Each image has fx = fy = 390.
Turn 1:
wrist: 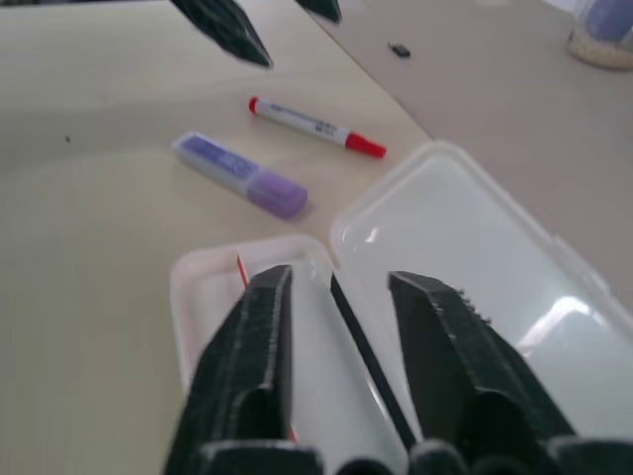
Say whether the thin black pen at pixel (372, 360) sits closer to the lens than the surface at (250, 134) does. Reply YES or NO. YES.
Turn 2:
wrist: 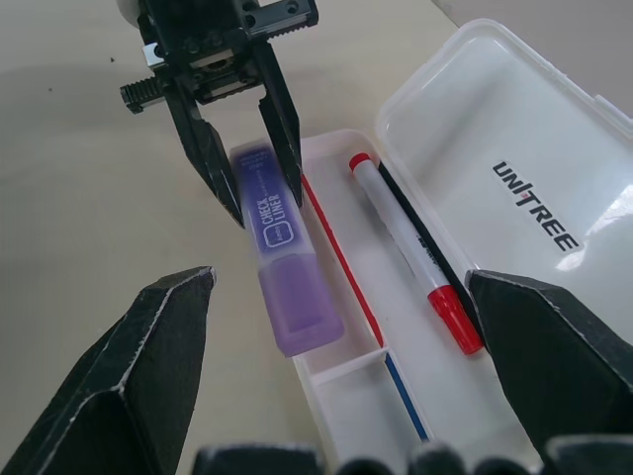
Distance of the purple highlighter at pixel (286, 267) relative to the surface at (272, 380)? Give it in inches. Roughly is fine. The real-world distance between the surface at (272, 380) and the purple highlighter at pixel (286, 267) is approximately 2 inches.
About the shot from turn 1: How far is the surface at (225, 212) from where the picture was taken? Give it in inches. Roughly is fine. In camera coordinates, the surface at (225, 212) has a depth of 10 inches.
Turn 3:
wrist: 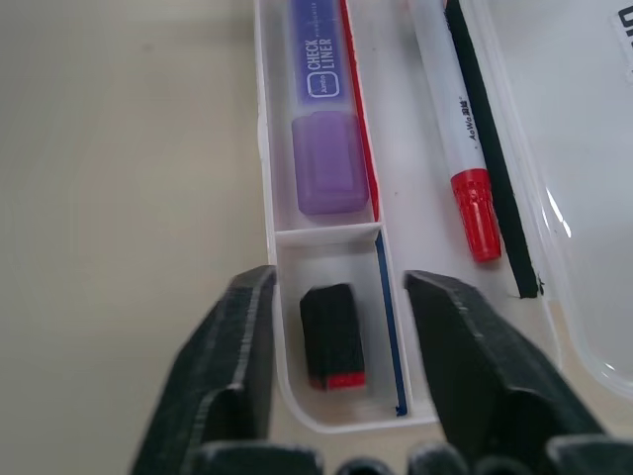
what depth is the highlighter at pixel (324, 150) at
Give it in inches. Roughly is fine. The image puts the highlighter at pixel (324, 150) at a depth of 6 inches.
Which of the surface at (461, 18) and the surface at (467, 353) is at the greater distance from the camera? Comparing how far the surface at (461, 18) and the surface at (467, 353) are from the camera, the farther is the surface at (461, 18).
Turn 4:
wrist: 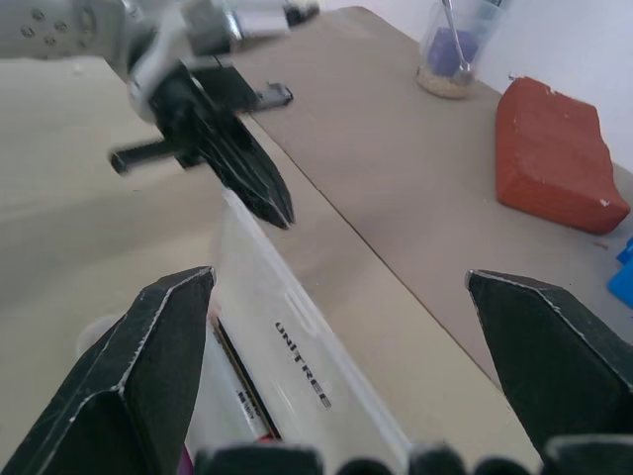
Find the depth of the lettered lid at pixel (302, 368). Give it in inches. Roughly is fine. The lettered lid at pixel (302, 368) is at a depth of 8 inches.
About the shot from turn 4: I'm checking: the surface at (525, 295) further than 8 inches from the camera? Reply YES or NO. NO.
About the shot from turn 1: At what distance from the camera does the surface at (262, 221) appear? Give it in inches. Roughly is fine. The distance between the lens and the surface at (262, 221) is 10 inches.
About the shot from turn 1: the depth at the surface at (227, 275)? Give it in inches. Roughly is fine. From the look of it, the surface at (227, 275) is 9 inches from the camera.
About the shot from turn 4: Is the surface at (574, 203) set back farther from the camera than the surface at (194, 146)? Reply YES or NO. YES.
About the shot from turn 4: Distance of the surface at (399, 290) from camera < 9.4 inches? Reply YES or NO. NO.
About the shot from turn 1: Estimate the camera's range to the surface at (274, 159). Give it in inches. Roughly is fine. The surface at (274, 159) sits 12 inches from the camera.
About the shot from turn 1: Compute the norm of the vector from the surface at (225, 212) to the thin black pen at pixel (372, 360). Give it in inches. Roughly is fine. Measured in 3D, the distance from the surface at (225, 212) to the thin black pen at pixel (372, 360) is 5 inches.
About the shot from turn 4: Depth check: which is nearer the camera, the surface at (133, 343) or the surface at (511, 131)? Of the surface at (133, 343) and the surface at (511, 131), the lower depth value goes to the surface at (133, 343).
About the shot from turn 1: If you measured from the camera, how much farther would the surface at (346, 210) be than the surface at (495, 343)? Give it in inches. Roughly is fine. Depth-wise, the surface at (346, 210) exceeds the surface at (495, 343) by 8 inches.
